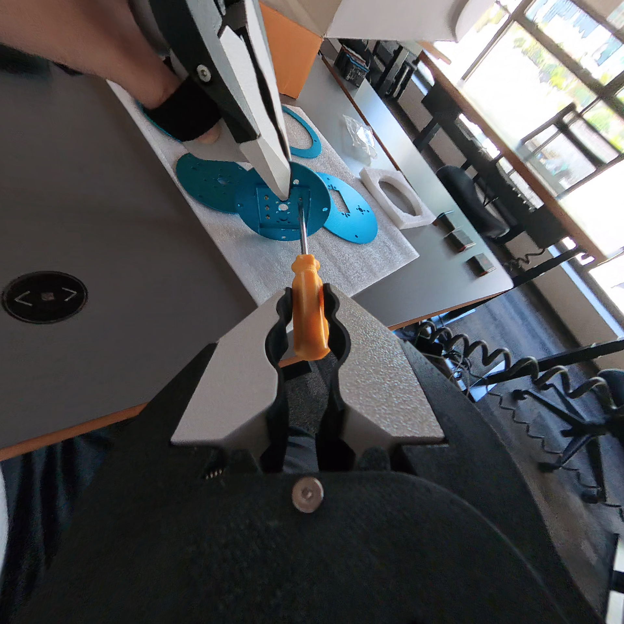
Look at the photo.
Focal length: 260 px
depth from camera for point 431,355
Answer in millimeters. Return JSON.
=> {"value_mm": 1374}
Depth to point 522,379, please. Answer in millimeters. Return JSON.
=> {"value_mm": 1767}
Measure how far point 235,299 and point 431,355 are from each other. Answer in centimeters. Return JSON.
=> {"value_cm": 137.4}
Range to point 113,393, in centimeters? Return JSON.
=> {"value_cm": 14.5}
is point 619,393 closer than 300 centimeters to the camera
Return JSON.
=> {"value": true}
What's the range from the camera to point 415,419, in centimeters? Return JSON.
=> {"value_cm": 6.8}
